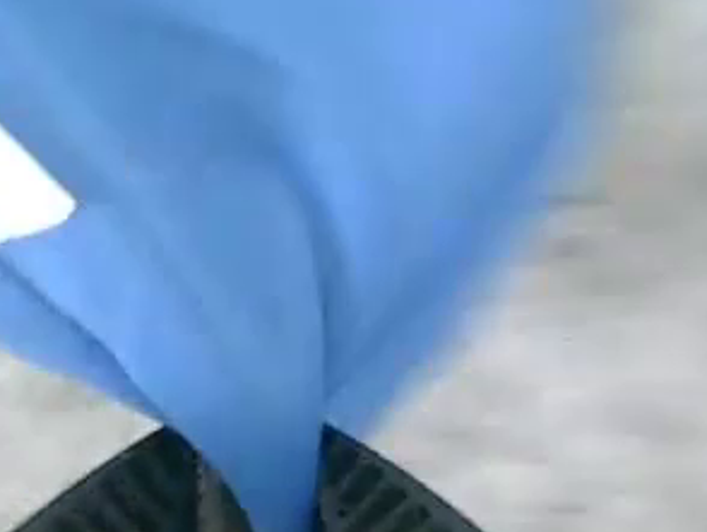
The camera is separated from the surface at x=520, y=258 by 220 mm.
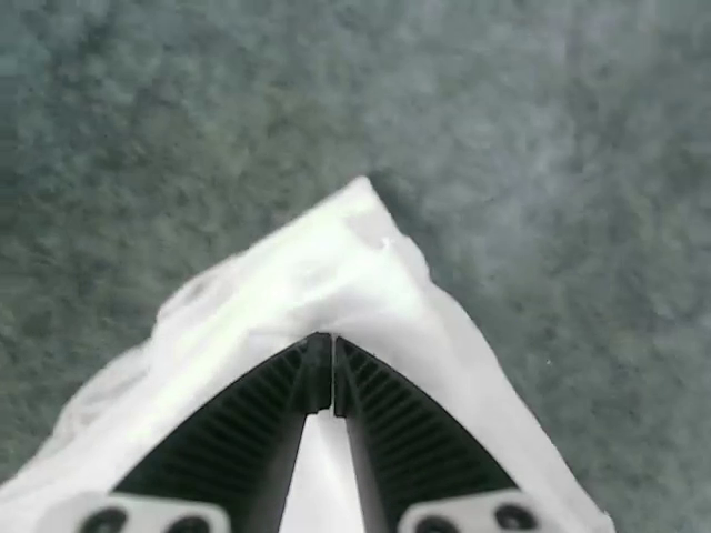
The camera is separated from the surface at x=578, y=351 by 145 mm.
